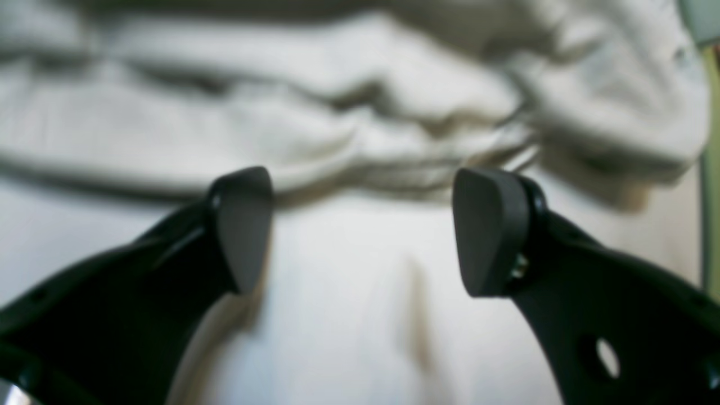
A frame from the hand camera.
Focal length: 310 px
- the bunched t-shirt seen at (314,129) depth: 5.4 inches
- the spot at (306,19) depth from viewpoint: 5.5 inches
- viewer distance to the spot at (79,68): 4.0 inches
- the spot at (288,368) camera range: 4.8 inches
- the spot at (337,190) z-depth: 5.4 inches
